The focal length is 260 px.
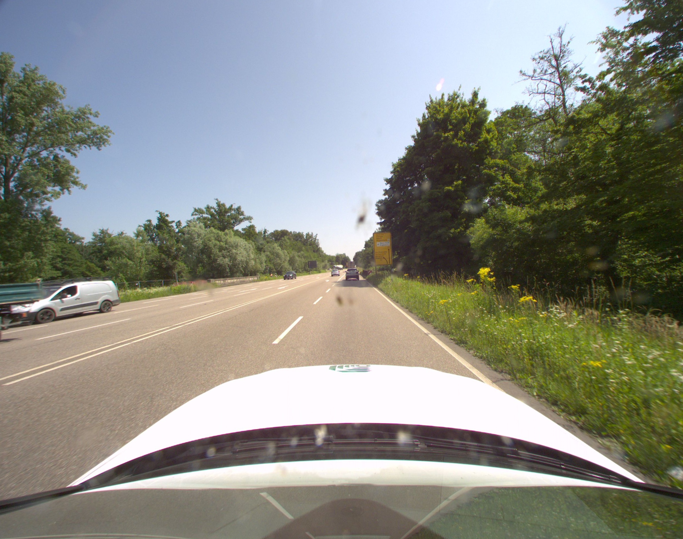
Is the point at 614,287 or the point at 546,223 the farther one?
the point at 614,287

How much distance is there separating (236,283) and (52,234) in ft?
91.4

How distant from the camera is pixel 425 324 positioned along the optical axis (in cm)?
704

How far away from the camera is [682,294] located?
8307 millimetres

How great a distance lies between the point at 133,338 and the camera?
638cm

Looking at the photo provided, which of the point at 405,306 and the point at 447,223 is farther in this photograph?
the point at 447,223

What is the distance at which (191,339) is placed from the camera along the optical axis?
5.89 metres

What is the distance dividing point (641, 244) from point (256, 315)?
504 inches

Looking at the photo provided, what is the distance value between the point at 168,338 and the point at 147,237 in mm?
41579

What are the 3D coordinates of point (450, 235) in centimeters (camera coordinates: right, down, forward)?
(863, -269, 2125)

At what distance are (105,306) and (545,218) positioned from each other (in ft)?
76.0

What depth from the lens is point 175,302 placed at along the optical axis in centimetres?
1846

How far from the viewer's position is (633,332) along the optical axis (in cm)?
366

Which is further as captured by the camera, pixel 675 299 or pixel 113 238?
pixel 113 238

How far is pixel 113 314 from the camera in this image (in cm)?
1288

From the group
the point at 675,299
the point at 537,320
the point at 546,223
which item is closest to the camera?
the point at 537,320

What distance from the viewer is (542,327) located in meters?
4.51

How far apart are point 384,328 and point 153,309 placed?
13658mm

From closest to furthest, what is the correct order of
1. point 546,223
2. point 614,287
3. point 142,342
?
point 142,342 < point 546,223 < point 614,287

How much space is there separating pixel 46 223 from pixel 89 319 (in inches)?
1854

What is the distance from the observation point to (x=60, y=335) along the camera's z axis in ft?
25.8

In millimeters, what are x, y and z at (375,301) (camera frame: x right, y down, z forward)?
(1386, 1564, 12042)

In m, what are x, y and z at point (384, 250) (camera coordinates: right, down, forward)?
(4.40, -2.05, 29.79)
